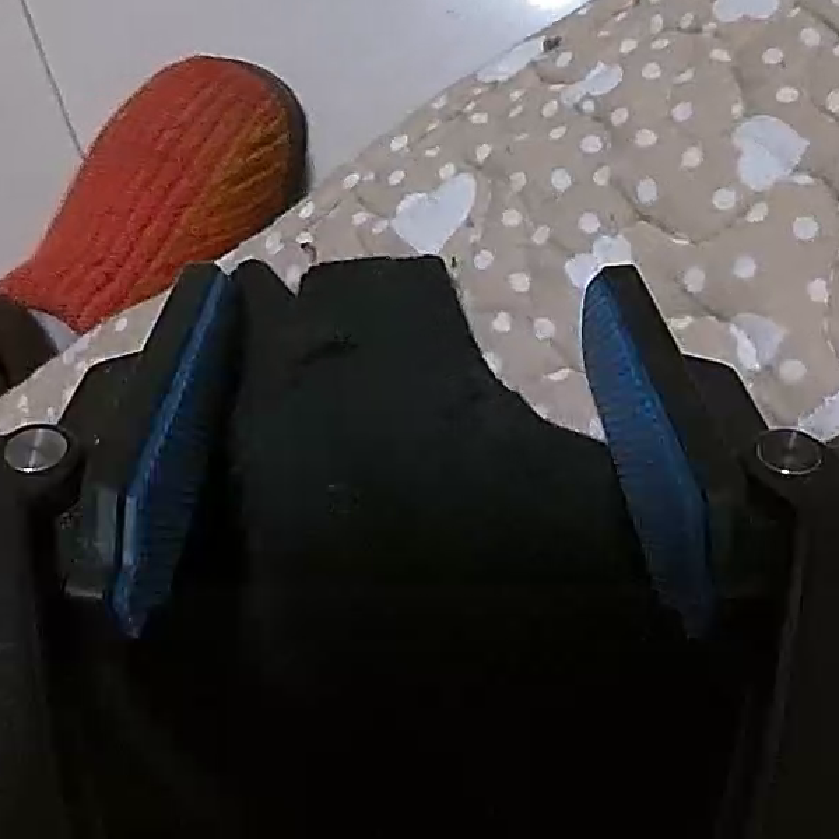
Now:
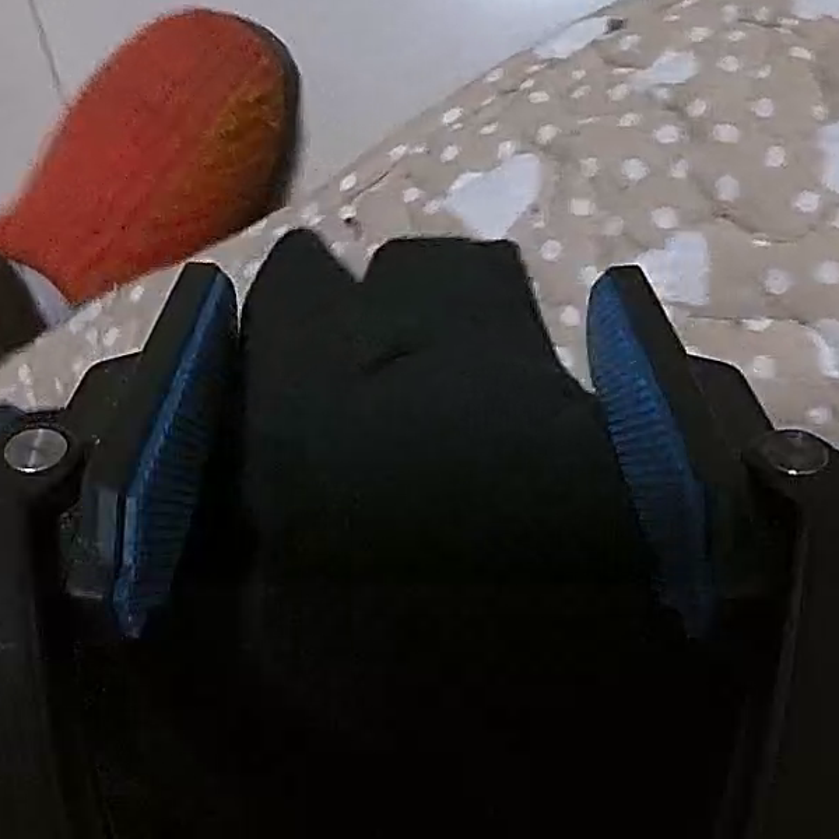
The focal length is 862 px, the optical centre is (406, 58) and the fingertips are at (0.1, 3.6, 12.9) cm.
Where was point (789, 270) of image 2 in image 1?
[706, 268]
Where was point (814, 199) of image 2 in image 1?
[730, 196]
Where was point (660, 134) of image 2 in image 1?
[586, 145]
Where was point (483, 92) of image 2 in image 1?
[429, 118]
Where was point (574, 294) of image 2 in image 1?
[508, 300]
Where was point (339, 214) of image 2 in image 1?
[297, 241]
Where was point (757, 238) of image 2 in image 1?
[676, 238]
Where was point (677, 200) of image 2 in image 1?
[600, 206]
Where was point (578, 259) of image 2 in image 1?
[507, 267]
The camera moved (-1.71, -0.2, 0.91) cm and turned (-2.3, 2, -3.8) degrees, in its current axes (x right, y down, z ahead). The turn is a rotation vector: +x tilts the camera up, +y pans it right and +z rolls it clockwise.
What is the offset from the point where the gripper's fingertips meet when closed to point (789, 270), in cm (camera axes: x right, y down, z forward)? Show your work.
Match in image 1: (706, 268)
Lens distortion: too large to triangulate
Depth ≈ 11.3 cm
Right of the camera ≈ 5.5 cm
Down from the camera ≈ 3.1 cm
From the fingertips = (right, down, depth) − fingertips = (5.5, 3.1, 11.3) − (0.1, 3.6, 12.9) = (5.4, -0.5, -1.6) cm
Between the fingers? no
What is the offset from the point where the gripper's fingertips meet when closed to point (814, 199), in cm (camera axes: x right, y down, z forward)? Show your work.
Match in image 1: (730, 196)
Lens distortion: too large to triangulate
Depth ≈ 11.7 cm
Right of the camera ≈ 6.1 cm
Down from the camera ≈ 2.1 cm
From the fingertips = (right, down, depth) − fingertips = (6.1, 2.1, 11.7) − (0.1, 3.6, 12.9) = (6.0, -1.5, -1.2) cm
Between the fingers? no
